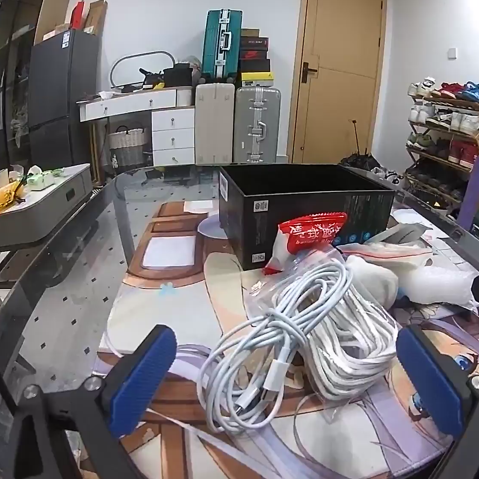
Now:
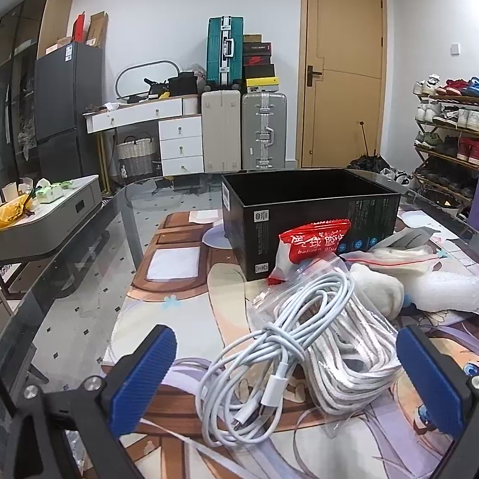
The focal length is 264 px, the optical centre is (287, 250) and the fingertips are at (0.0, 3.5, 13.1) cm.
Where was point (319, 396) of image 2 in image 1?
[318, 382]
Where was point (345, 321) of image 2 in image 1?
[343, 310]
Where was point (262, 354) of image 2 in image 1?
[264, 339]
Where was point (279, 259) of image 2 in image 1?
[277, 250]
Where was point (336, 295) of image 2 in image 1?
[335, 284]
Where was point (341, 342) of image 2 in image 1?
[340, 329]
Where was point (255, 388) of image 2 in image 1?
[255, 374]
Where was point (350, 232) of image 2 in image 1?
[346, 226]
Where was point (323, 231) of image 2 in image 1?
[320, 223]
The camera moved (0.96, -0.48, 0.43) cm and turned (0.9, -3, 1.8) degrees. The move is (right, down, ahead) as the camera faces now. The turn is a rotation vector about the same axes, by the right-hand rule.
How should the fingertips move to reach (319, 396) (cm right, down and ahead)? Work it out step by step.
In image 1: (318, 382)
Lens distortion: large, but it has little effect on this depth
Corrected for the turn = (318, 382) rotated by (-0.9, 3, -1.8) degrees = (337, 387)
Parallax in x = 337 - 319 = 18 px
Pixels from centre = 337 - 287 = 50 px
Depth = (focal length * move right - pixels from centre * move ahead) / parallax = (264 * 0.96 - 50 * 0.43) / 18 = (253.44 - 21.5) / 18 = 231.94 / 18 = 12.9 cm
Right of the camera: about 1.8 cm
Down from the camera: about 8.1 cm
Offset = (right, down, depth) - fingertips = (1.8, 8.1, 12.9) - (0.0, 3.5, 13.1) = (1.8, 4.6, -0.2) cm
Between the fingers? no
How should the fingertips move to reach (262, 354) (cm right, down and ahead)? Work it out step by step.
In image 1: (264, 339)
Lens distortion: small
Corrected for the turn = (264, 339) rotated by (-0.9, 3, -1.8) degrees = (281, 344)
Parallax in x = 281 - 262 = 19 px
Pixels from centre = 281 - 287 = -6 px
Depth = (focal length * move right - pixels from centre * move ahead) / parallax = (264 * 0.96 - (-6) * 0.43) / 19 = (253.44 - (-2.58)) / 19 = 256.02 / 19 = 13.5 cm
Right of the camera: about -1.4 cm
Down from the camera: about 5.7 cm
Offset = (right, down, depth) - fingertips = (-1.4, 5.7, 13.5) - (0.0, 3.5, 13.1) = (-1.4, 2.2, 0.4) cm
Between the fingers? no
